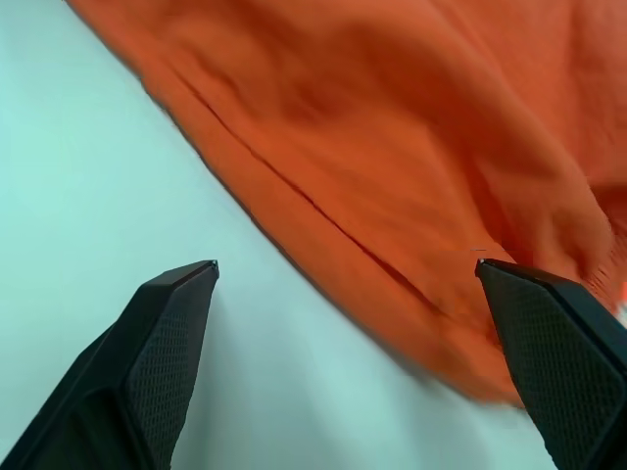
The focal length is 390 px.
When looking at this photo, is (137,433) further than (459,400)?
No

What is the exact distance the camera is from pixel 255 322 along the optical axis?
0.11m

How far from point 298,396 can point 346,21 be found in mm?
110

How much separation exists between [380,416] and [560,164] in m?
0.09

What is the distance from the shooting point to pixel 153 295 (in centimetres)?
7.4

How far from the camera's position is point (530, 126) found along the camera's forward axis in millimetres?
116

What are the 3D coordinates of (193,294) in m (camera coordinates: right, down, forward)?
(-0.026, 0.013, 0.085)

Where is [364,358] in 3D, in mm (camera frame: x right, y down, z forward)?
(16, 38, 118)

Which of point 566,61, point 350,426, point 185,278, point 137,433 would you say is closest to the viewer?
point 137,433

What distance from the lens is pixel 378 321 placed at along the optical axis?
0.12 m

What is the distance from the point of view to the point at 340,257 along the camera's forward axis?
11.9cm

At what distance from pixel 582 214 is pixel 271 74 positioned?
10.7cm

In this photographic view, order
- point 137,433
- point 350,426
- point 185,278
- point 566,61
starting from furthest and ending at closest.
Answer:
1. point 566,61
2. point 350,426
3. point 185,278
4. point 137,433

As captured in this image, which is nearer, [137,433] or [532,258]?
[137,433]

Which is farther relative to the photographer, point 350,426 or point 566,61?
point 566,61

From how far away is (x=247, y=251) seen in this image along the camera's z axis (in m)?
0.12

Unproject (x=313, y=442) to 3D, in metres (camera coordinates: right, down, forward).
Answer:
(0.000, 0.057, 0.106)

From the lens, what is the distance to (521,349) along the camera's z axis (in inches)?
3.20

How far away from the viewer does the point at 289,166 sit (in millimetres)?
126

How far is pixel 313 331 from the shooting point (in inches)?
4.59

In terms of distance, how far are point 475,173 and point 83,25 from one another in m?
0.15

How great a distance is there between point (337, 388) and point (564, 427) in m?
0.06

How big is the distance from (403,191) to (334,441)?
0.08 metres
